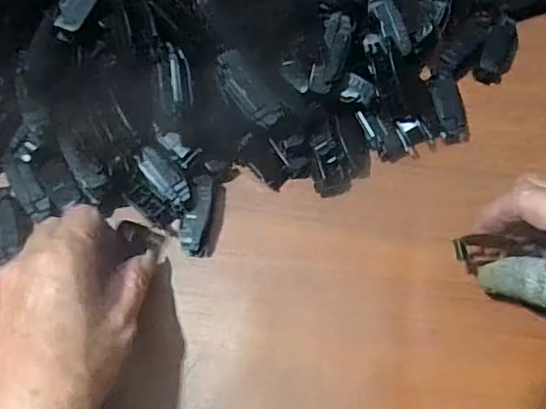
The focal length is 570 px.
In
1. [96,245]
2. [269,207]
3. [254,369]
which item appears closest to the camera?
[96,245]

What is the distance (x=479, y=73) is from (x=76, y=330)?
0.309m

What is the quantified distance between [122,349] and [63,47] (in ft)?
0.561

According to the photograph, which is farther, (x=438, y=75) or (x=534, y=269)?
(x=438, y=75)

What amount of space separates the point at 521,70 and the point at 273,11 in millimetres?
186

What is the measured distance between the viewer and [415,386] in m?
0.325

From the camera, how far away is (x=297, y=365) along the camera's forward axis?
327mm

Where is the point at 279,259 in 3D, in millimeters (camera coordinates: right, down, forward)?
(4, 34, 349)

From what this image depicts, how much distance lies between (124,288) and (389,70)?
8.10 inches

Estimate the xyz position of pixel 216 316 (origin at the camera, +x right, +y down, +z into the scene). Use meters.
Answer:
(-0.034, 0.067, 0.338)

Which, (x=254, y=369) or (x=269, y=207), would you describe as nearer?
(x=254, y=369)

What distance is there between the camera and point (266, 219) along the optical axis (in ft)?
1.178

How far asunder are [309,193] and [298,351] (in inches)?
3.92

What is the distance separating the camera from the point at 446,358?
0.332 meters

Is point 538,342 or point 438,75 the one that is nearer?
point 538,342

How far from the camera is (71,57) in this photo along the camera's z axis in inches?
12.61

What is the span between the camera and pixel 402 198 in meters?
0.364

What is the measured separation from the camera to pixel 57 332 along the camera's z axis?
25.6 cm

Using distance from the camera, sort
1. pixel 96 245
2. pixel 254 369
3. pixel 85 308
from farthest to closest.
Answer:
pixel 254 369 → pixel 96 245 → pixel 85 308

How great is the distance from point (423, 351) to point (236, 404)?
113 millimetres

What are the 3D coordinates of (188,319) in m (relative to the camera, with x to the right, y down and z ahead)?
(-0.050, 0.068, 0.337)

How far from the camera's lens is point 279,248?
0.352 m

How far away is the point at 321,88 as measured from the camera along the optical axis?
13.25 inches
